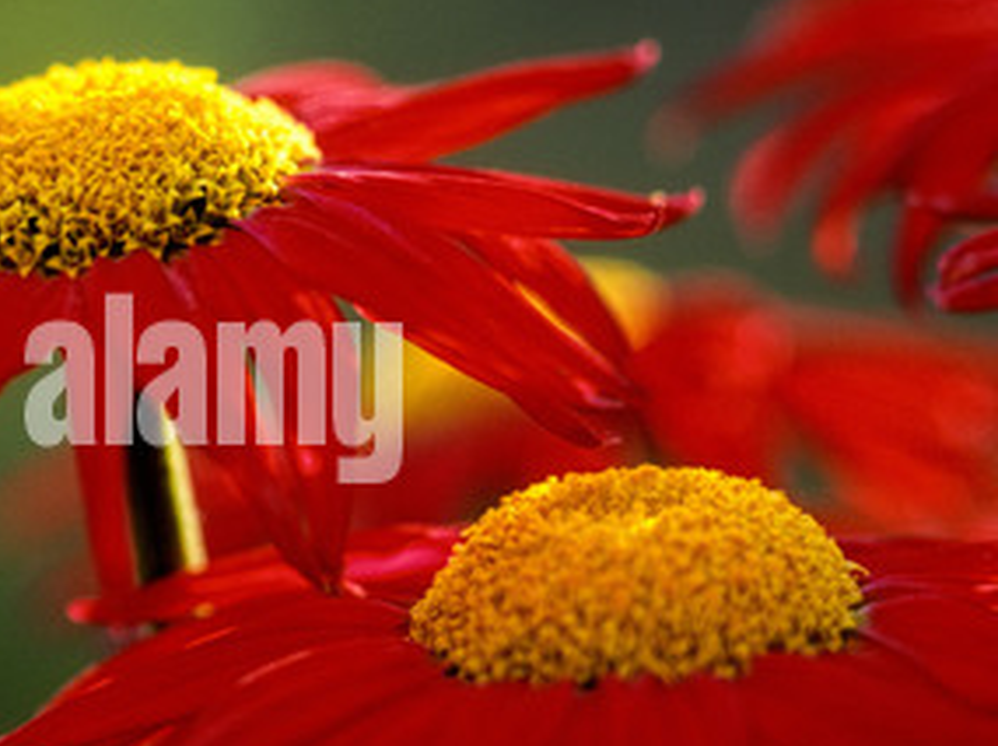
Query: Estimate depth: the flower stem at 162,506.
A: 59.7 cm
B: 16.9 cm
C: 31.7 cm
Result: B
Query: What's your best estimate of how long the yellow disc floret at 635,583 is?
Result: 2.1 cm
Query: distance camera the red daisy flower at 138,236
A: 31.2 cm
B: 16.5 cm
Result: B
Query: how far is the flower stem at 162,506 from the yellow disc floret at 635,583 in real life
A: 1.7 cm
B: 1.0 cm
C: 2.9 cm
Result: C
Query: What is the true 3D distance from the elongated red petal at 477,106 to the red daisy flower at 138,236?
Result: 2.6 cm
